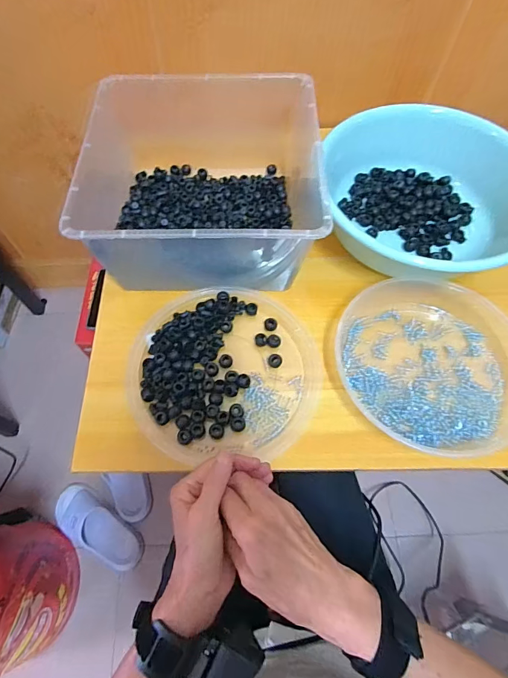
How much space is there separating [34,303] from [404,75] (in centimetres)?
100.6

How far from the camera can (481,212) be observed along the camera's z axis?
23.93 inches

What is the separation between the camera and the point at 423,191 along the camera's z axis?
2.039 feet

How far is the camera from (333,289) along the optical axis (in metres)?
0.568

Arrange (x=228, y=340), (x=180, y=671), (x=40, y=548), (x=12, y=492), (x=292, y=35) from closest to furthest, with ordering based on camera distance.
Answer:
(x=180, y=671)
(x=228, y=340)
(x=292, y=35)
(x=40, y=548)
(x=12, y=492)

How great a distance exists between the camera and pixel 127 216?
557 millimetres

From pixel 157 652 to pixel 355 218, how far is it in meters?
0.568

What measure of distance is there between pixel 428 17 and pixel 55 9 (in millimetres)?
541

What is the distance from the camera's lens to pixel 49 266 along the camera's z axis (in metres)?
1.075

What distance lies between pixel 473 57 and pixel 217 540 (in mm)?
784

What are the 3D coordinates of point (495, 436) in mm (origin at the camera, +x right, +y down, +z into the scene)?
(267, 109, 457)

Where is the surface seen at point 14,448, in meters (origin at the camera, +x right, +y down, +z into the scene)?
(-0.581, 0.264, 0.903)

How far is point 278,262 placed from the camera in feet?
1.784

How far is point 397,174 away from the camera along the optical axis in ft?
2.095

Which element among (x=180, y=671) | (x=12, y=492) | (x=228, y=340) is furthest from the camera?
(x=12, y=492)

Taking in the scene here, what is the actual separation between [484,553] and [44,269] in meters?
1.286

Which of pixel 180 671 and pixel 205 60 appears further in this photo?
pixel 205 60

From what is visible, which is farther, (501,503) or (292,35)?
(501,503)

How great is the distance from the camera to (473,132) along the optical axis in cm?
54.5

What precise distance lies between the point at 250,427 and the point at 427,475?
1.999 ft

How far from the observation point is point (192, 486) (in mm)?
342

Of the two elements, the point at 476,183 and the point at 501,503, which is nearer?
the point at 476,183

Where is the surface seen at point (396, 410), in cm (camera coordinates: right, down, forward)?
(16.7, 8.5, 47.6)
